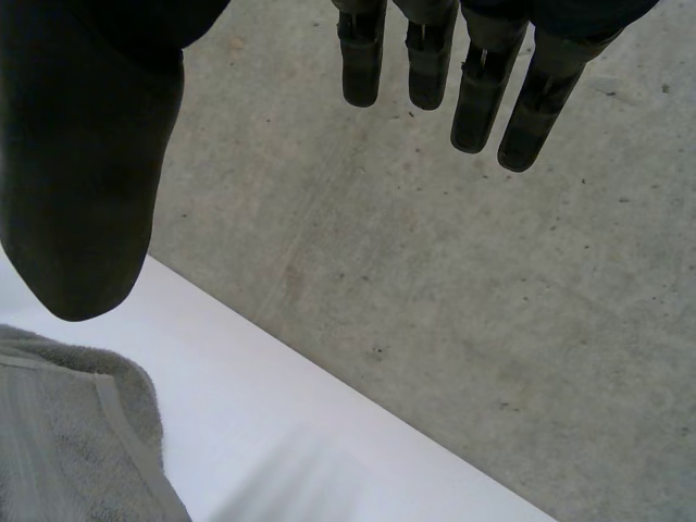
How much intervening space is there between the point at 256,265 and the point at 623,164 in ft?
1.877

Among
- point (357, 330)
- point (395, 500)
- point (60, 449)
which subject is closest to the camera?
point (60, 449)

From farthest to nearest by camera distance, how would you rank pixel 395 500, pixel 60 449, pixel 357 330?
pixel 357 330 → pixel 395 500 → pixel 60 449

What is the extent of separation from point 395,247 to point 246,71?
390 millimetres

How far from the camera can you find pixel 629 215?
1.904 ft

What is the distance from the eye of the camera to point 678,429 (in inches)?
22.67

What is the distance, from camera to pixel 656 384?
1.904 ft

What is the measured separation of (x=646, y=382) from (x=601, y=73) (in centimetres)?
42.9

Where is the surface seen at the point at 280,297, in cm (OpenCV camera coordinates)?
(-10.8, 6.8, 72.6)

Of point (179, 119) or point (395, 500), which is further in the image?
point (179, 119)

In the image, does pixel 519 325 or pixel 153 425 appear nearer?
pixel 153 425

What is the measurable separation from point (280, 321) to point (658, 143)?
0.612 metres

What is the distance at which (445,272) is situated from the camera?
2.136 feet

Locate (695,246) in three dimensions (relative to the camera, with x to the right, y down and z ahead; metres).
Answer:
(0.464, -0.015, 0.561)

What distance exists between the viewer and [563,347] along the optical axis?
24.03 inches

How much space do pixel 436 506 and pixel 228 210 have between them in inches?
21.46

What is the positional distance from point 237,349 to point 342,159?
334mm

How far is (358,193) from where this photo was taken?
2.234ft

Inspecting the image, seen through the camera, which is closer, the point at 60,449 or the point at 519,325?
the point at 60,449

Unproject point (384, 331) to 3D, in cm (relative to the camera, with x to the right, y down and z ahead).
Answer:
(6.4, 11.7, 68.1)

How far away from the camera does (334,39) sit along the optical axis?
2.221ft

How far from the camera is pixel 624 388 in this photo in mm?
591

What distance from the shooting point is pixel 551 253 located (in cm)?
60.9
